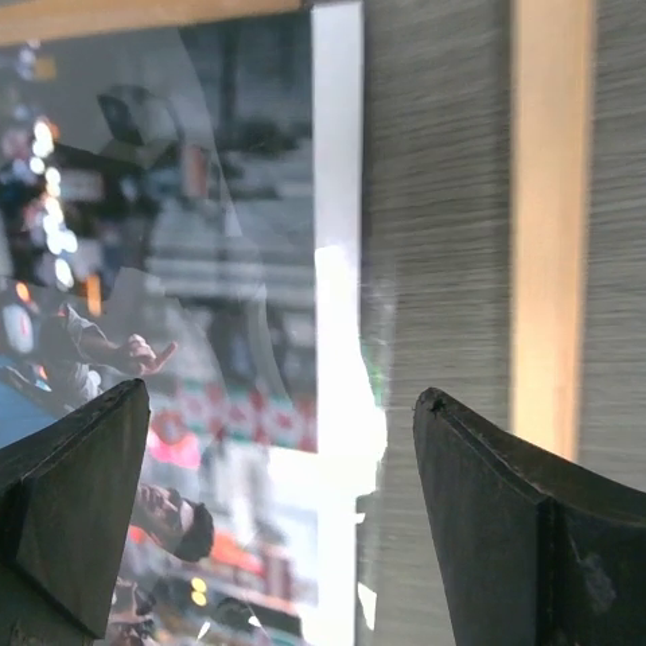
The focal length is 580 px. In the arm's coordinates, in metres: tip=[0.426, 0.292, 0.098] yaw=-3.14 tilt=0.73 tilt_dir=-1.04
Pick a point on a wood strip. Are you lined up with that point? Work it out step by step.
Wood strip: at (545, 259)
Where the gripper would land if lowered vertically: (367, 328)
Offset right in the image ~ 0.059 m
Offset up in the image ~ 0.030 m
Image right, in the arm's axes = (cos(yaw), sin(yaw)) = (cos(-3.14), sin(-3.14)) = (-1.000, -0.002)
Image up, in the arm's axes = (-sin(yaw), cos(yaw)) = (0.002, -1.000)
Move = offset right * image right + offset up * image up = 0.059 * (-1.000, -0.002) + 0.030 * (0.002, -1.000) = (-0.059, -0.030) m
New position = tip + move = (0.426, 0.292) + (-0.059, -0.030) = (0.367, 0.262) m
Length of the move = sqrt((-0.059)**2 + (-0.030)**2) = 0.066 m
Lined up (within 0.02 m)? 0.066 >= 0.02, so no
